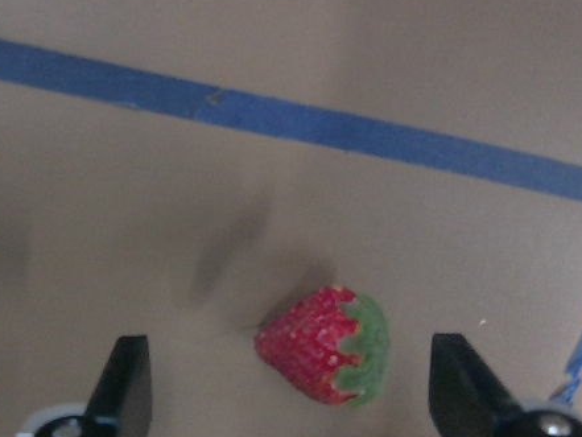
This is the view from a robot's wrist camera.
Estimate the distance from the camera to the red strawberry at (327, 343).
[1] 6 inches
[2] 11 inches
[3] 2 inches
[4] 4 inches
[1]
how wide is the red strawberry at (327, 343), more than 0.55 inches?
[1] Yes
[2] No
[1]
